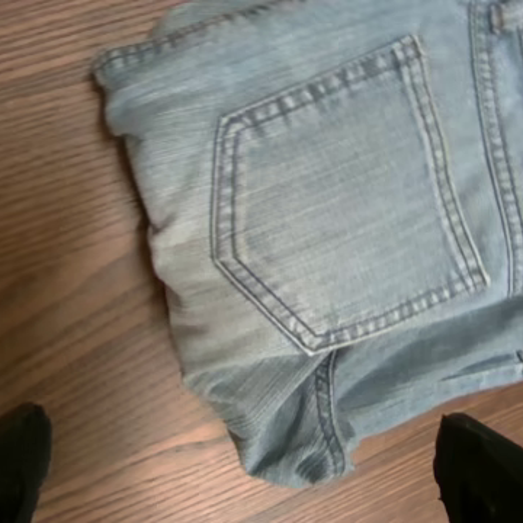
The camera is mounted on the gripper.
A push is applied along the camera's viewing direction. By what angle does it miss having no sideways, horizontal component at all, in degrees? 19 deg
